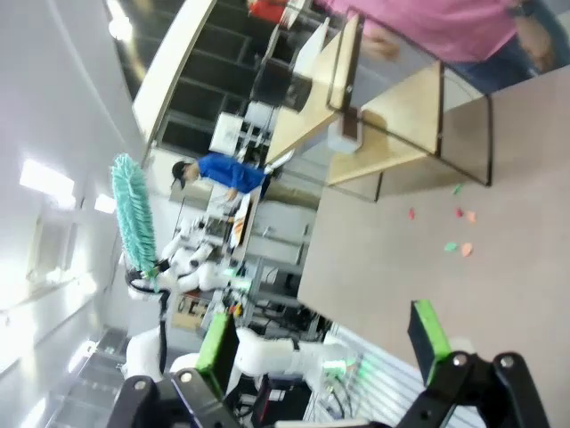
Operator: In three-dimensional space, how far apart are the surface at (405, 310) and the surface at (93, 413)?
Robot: approximately 3.56 m
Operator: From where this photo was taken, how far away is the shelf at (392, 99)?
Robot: approximately 0.62 m
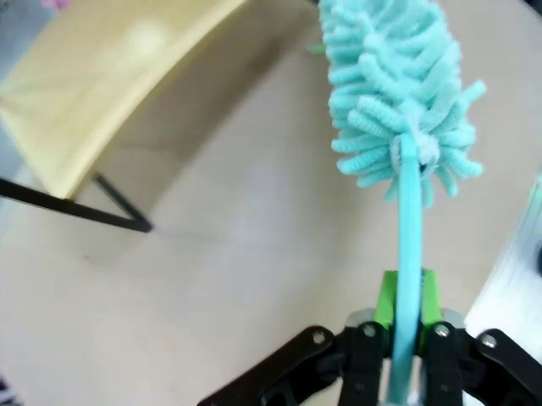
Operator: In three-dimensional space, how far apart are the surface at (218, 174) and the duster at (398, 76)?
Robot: approximately 0.23 m
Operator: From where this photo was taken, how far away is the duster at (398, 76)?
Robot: approximately 0.14 m
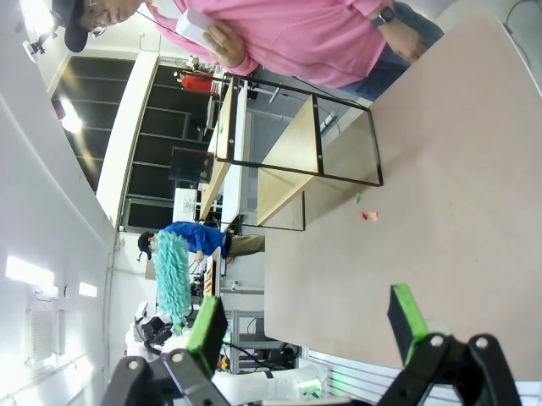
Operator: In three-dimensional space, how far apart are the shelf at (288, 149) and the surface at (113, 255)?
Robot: approximately 5.14 m
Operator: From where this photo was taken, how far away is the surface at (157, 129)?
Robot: approximately 5.76 m
